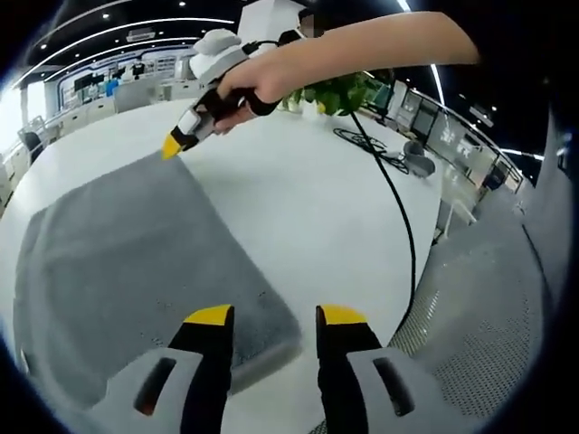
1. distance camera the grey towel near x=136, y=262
~14.9 cm
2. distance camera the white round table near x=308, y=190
~30.2 cm
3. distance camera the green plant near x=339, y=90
~54.8 cm
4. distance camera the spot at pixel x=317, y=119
~70.8 cm
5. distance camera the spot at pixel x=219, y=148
~35.7 cm
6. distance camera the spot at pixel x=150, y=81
~141.1 cm
